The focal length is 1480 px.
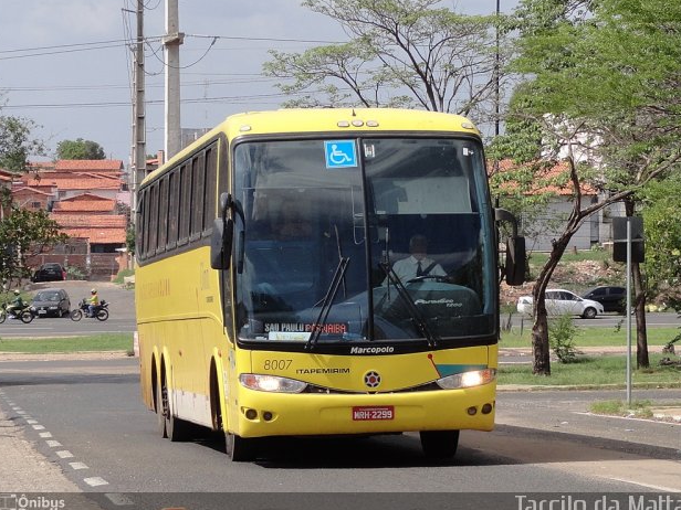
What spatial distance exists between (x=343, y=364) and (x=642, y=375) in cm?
2183

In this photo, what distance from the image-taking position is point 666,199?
23.4 m

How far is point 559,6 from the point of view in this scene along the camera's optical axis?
3260 cm

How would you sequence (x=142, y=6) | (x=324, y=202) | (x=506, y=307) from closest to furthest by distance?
1. (x=324, y=202)
2. (x=142, y=6)
3. (x=506, y=307)

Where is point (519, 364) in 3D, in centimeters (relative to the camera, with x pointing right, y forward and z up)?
(479, 3957, -295)

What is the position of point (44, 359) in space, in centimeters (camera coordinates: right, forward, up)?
(-927, 4624, -327)

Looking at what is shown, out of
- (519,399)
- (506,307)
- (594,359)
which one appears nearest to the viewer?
(519,399)

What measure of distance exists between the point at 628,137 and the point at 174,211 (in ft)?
35.1

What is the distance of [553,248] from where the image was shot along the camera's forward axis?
3385cm

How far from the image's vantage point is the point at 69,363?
1739 inches

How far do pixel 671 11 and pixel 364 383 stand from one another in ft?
27.2

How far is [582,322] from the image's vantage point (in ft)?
219

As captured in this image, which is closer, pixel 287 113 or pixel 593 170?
pixel 287 113

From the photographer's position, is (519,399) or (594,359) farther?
(594,359)

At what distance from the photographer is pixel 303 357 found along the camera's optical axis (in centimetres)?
1407

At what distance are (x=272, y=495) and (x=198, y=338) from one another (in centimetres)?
506

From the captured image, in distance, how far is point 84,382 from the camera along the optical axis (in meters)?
35.9

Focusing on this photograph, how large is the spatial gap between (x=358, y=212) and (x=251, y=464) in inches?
113

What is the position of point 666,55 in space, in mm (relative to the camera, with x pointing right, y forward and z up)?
(4394, 19928, 2693)

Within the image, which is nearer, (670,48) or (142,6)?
(670,48)

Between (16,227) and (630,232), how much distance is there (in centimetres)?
1685

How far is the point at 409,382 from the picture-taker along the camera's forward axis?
14204mm

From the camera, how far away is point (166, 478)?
45.2 ft
